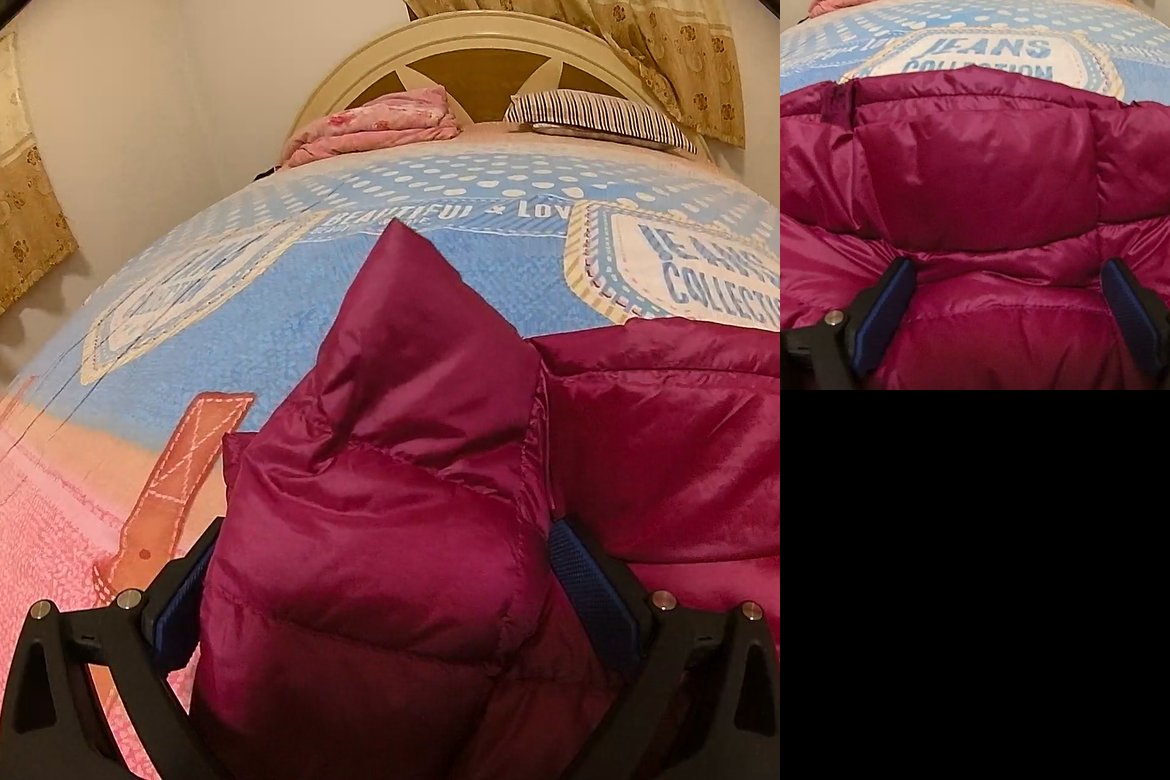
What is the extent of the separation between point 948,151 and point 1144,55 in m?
0.41

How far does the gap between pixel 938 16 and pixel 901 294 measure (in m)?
0.56

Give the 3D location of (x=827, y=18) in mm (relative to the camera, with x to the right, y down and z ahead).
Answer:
(-558, -627, 749)

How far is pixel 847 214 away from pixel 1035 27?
0.44m

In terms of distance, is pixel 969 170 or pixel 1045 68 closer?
pixel 969 170

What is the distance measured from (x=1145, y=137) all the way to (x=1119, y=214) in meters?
0.03

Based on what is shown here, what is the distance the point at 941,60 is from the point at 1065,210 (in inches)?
10.42

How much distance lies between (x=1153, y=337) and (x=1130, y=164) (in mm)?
67

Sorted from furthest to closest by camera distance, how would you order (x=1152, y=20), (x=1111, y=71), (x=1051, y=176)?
(x=1152, y=20)
(x=1111, y=71)
(x=1051, y=176)

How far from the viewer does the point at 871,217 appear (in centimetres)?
11.3

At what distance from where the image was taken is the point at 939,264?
0.358 ft

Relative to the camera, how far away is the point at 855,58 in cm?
34.3

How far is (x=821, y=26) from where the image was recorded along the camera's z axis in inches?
25.24

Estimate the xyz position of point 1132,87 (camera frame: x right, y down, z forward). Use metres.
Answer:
(0.169, -0.118, 0.248)

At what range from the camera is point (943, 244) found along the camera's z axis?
0.11m

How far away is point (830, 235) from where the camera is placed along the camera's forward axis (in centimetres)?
11.8

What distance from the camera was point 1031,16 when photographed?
1.516ft

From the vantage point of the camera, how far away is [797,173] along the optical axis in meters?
0.11

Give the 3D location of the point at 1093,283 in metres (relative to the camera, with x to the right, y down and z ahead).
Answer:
(0.050, 0.038, 0.106)

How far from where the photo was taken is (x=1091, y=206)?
0.342 feet

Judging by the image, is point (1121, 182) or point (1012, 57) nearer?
point (1121, 182)

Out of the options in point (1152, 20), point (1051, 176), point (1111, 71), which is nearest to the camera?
point (1051, 176)
